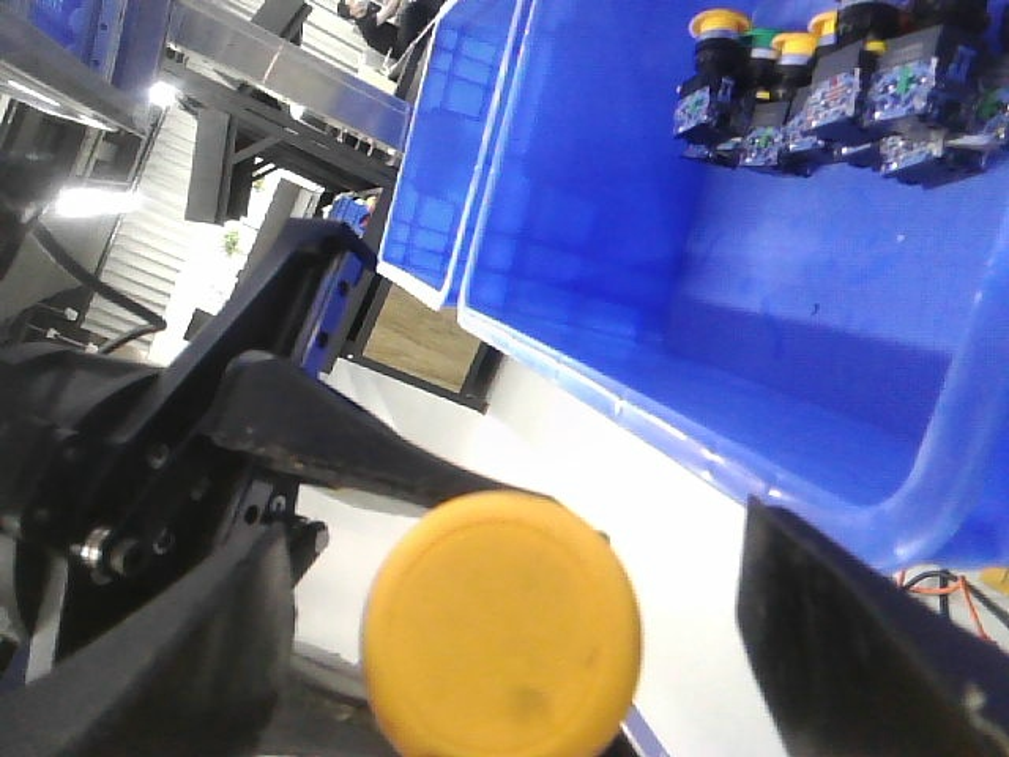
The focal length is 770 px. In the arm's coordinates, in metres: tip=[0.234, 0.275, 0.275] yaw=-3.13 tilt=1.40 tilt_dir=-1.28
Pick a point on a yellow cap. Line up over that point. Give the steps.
Yellow cap: pixel (502, 631)
Where the gripper would land: (519, 573)
Offset right in the image ≈ 0.002 m
Offset up in the image ≈ -0.011 m
Image right, in the arm's axes = (cos(yaw), sin(yaw)) = (cos(-3.13), sin(-3.13)) = (-1.000, -0.012)
Image up, in the arm's axes = (-sin(yaw), cos(yaw)) = (0.012, -1.000)
Move = offset right × image right + offset up × image up = 0.002 × (-1.000, -0.012) + (-0.011) × (0.012, -1.000) = (-0.002, 0.011) m
Target = tip + move = (0.234, 0.275) + (-0.002, 0.011) = (0.232, 0.286) m
Distance to move = √((-0.002)² + 0.011²) = 0.011 m
Lined up before moving (within 0.02 m)? 0.011 < 0.02, so yes
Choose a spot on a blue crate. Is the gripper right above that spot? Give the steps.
Blue crate: pixel (800, 335)
Where the gripper would land: (519, 573)
Offset right in the image ≈ -0.064 m (measured parallel to the ground, though from here the point appears right of the landing spot)
Offset up in the image ≈ 0.289 m
Image right, in the arm's axes = (cos(yaw), sin(yaw)) = (cos(-3.13), sin(-3.13)) = (-1.000, -0.012)
Image up, in the arm's axes = (-sin(yaw), cos(yaw)) = (0.012, -1.000)
Move = offset right × image right + offset up × image up = -0.064 × (-1.000, -0.012) + 0.289 × (0.012, -1.000) = (0.067, -0.288) m
Target = tip + move = (0.234, 0.275) + (0.067, -0.288) = (0.301, -0.013) m
Distance to move = √(0.067² + (-0.288)²) = 0.296 m
Lined up (within 0.02 m)? 0.296 ≥ 0.02, so no
